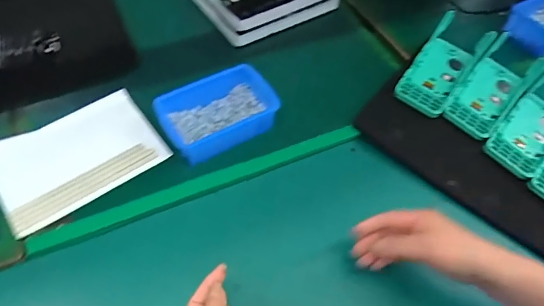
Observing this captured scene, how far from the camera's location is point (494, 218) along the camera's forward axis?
48.8cm

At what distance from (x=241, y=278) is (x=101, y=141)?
0.890 feet

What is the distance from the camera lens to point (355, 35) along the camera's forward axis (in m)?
0.663

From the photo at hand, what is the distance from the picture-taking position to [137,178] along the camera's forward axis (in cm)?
48.5

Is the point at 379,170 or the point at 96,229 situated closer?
the point at 96,229

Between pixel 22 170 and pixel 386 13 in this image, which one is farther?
pixel 386 13

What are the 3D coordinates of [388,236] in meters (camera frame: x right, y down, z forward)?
(0.124, 0.088, 0.392)

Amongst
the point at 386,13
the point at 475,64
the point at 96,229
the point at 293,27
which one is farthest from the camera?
the point at 386,13

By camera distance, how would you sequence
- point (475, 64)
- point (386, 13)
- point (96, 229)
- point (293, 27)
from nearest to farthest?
point (96, 229), point (475, 64), point (293, 27), point (386, 13)

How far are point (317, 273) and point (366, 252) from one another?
115 mm

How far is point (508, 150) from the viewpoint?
0.531m

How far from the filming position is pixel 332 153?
0.530m

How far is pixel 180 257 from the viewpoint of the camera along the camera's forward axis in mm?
502

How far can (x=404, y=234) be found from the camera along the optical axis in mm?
385

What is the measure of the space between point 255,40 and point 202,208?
0.991 ft

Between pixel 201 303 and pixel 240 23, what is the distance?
435 mm

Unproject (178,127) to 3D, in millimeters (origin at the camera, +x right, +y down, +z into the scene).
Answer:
(-127, -34, 504)

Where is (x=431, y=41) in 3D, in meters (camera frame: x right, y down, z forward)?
(0.261, -0.183, 0.607)

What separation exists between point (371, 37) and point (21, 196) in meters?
0.588

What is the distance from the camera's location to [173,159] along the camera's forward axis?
0.500 m

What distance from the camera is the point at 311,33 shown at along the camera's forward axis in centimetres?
65.8

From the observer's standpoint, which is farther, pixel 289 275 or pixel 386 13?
pixel 386 13

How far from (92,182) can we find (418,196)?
435 millimetres
